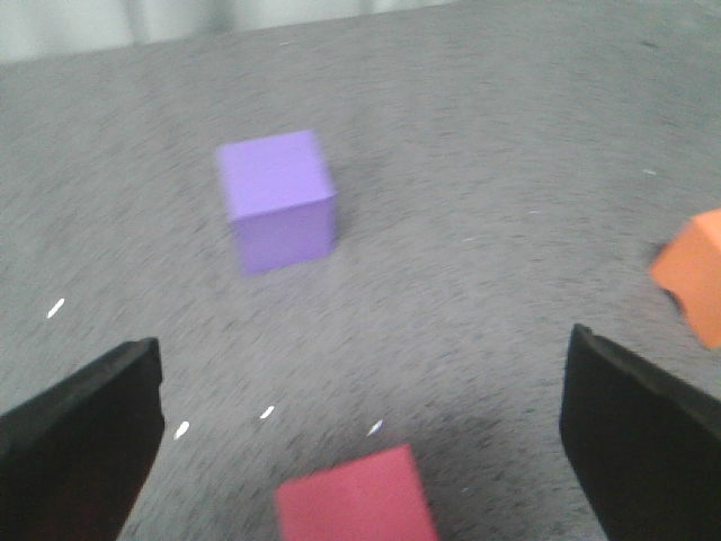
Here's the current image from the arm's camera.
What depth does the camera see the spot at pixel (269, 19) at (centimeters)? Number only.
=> 52.5
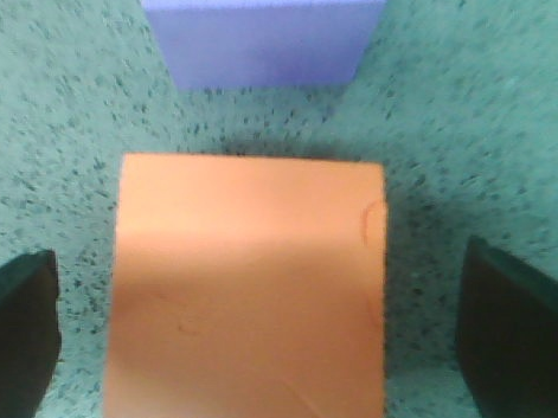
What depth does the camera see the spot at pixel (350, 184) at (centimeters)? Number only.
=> 13.6
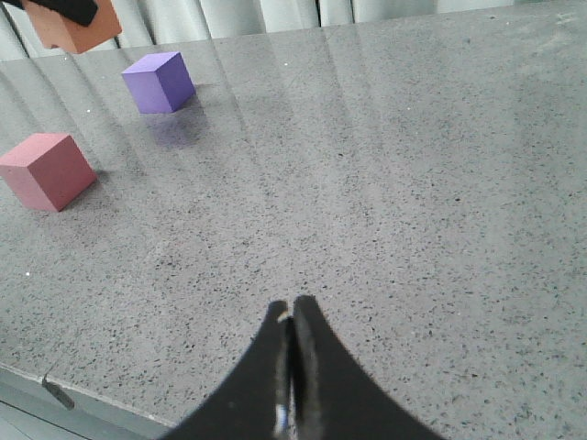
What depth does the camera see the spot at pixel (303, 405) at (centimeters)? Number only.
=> 8.8
